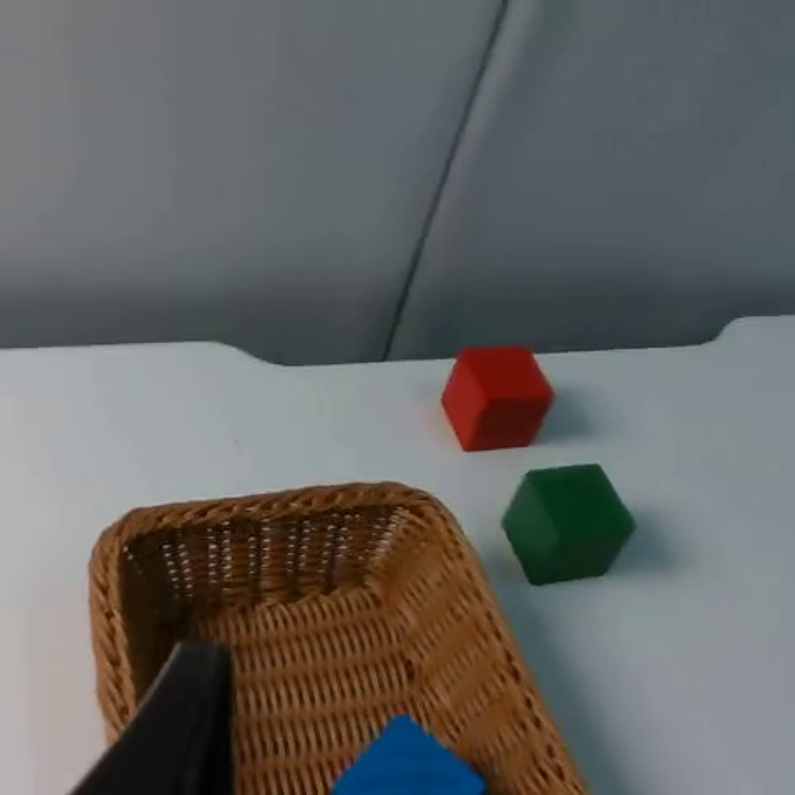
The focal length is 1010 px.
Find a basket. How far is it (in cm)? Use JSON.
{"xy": [312, 628], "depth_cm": 55.7}
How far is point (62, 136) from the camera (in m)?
0.637
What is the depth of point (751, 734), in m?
0.559
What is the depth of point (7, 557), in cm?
57.5
